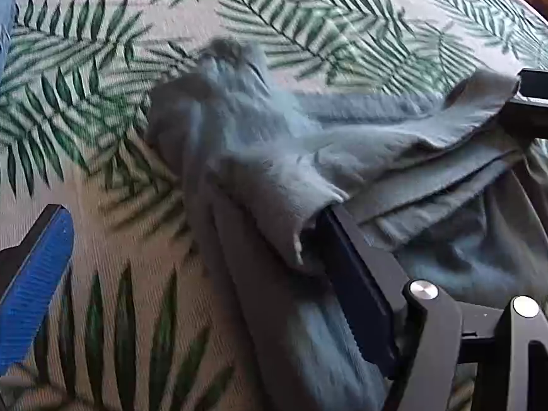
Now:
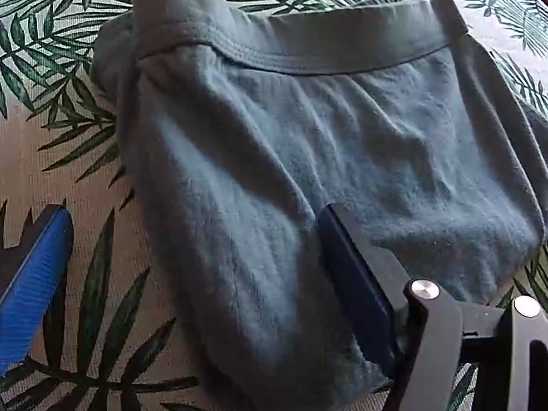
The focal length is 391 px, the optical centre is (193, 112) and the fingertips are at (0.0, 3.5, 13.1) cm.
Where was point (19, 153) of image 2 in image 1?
[80, 215]
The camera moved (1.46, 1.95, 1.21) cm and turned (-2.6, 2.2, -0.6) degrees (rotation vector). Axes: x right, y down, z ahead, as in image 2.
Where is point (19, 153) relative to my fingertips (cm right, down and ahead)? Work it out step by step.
Match in image 1: (80, 215)
Lens distortion: too large to triangulate
Depth by eye ≈ 14.1 cm
Right of the camera ≈ -6.7 cm
Down from the camera ≈ 1.6 cm
From the fingertips = (right, down, depth) - fingertips = (-6.7, 1.6, 14.1) - (0.0, 3.5, 13.1) = (-6.7, -1.9, 1.0) cm
Between the fingers? no
